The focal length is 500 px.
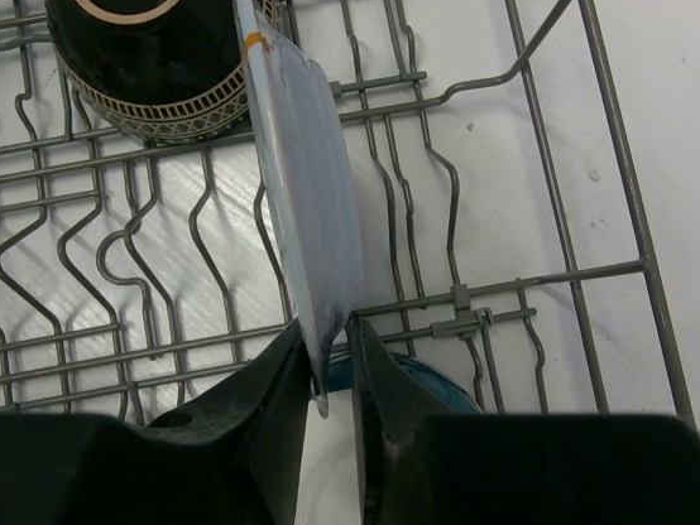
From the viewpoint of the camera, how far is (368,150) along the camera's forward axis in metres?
0.26

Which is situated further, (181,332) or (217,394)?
(181,332)

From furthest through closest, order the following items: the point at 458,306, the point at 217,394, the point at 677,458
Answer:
1. the point at 458,306
2. the point at 217,394
3. the point at 677,458

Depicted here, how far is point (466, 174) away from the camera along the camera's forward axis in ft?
0.85

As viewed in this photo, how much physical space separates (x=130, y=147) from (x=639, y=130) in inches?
10.54

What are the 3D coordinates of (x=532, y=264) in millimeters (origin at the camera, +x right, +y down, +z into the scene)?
(93, 1, 252)

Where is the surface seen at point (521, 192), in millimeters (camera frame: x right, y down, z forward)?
(88, -36, 257)

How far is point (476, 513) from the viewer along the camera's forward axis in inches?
1.27

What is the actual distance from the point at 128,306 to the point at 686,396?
0.794 ft

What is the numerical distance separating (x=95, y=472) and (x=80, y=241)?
249 mm

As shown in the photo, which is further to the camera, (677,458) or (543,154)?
(543,154)

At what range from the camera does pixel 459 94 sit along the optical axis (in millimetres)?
263

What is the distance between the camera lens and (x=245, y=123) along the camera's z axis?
25.7cm

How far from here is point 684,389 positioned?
0.522ft

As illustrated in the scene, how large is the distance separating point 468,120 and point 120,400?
0.23m

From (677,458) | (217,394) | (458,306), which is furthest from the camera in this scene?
(458,306)

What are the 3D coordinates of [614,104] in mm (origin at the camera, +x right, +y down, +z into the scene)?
(90, -54, 167)

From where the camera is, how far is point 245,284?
253mm

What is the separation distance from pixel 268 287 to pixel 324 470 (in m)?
0.10

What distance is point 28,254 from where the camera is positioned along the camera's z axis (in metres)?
0.26

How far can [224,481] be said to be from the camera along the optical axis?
0.07 m

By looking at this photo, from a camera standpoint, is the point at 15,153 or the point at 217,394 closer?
the point at 217,394

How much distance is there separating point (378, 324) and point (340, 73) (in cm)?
13.3
